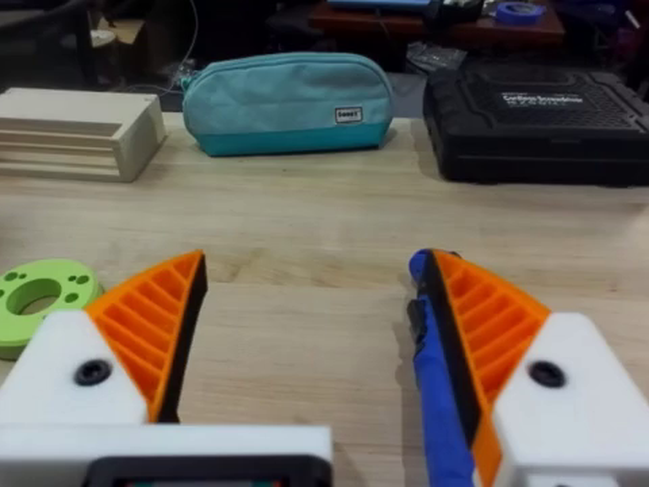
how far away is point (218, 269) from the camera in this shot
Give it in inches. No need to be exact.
The depth is 16 inches.

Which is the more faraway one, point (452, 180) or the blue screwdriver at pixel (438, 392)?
Point (452, 180), I'd say.

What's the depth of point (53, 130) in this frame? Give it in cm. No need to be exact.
About 52 centimeters.

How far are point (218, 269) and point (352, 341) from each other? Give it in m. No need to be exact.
approx 0.13 meters

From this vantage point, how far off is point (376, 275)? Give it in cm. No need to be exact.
Estimated at 41 centimeters.

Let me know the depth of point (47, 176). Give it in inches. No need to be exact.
21 inches or so.

